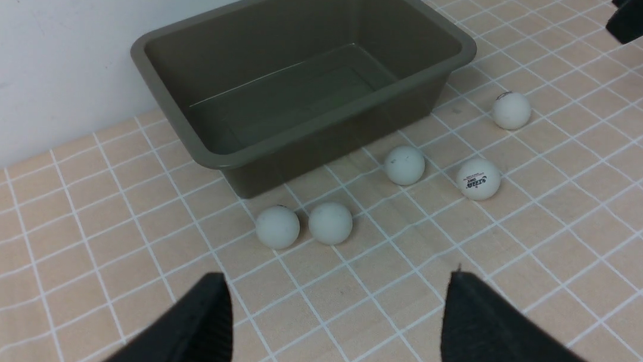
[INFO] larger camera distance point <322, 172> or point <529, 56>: Point <529, 56>.
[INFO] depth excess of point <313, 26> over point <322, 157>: 11.7cm.
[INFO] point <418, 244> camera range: 49.2cm.
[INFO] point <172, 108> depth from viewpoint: 49.5cm.
